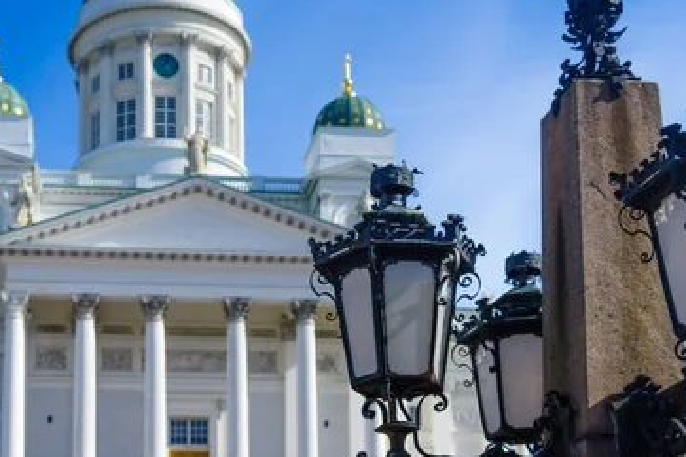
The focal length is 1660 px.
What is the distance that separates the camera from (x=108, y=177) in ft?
187

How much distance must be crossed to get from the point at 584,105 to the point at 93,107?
183 ft

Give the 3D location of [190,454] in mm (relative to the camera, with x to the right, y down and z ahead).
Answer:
(-4678, 6919, 51074)

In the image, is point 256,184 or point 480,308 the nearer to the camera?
point 480,308

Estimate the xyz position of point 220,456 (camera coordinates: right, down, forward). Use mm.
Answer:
(-3730, 6943, 50802)

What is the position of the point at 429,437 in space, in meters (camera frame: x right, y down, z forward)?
(2.80, 6.76, 53.81)

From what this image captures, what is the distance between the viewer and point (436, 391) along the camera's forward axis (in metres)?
6.52

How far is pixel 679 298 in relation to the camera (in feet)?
17.1

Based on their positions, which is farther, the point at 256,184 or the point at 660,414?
the point at 256,184

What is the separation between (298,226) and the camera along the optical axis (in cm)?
4870

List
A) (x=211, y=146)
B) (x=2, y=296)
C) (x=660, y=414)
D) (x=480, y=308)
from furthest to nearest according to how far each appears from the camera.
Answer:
(x=211, y=146) > (x=2, y=296) > (x=480, y=308) > (x=660, y=414)

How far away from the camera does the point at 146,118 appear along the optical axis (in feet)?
193

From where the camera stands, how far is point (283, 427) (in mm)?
51281

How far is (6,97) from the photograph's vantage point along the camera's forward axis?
58520mm

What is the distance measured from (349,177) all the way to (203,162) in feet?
18.9

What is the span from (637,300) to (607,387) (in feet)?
1.27

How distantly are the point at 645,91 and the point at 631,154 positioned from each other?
28 cm

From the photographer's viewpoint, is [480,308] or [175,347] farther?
[175,347]

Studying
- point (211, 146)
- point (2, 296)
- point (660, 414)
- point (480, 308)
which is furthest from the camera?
point (211, 146)

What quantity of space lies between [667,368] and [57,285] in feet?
140

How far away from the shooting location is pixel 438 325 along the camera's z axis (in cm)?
644

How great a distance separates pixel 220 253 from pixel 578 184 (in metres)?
42.0

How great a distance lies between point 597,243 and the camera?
244 inches
